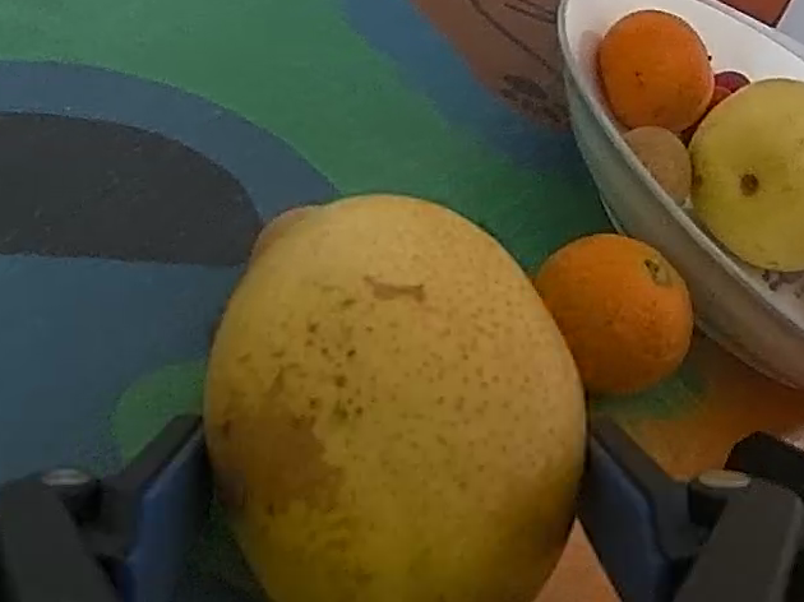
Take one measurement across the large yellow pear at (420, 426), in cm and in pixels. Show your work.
Physical size ≈ 5.3 cm
Endpoints: (222, 495), (579, 371)
Size in the image = sqrt((579 - 222)^2 + (495 - 371)^2) = 378 px
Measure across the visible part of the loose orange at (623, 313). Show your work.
Physical size ≈ 3.9 cm
Endpoints: (586, 236), (658, 384)
Size in the image = sqrt((658 - 586)^2 + (384 - 236)^2) = 165 px
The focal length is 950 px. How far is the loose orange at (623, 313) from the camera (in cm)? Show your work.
Distance from the camera = focal length * physical size / size in the image = 950 * 3.9 / 165 = 22.5 cm
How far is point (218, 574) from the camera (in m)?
0.152
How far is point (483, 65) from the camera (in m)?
0.327
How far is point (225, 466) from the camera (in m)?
0.127
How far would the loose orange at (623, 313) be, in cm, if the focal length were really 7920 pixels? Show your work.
Distance from the camera = focal length * physical size / size in the image = 7920 * 3.9 / 165 = 187.2 cm
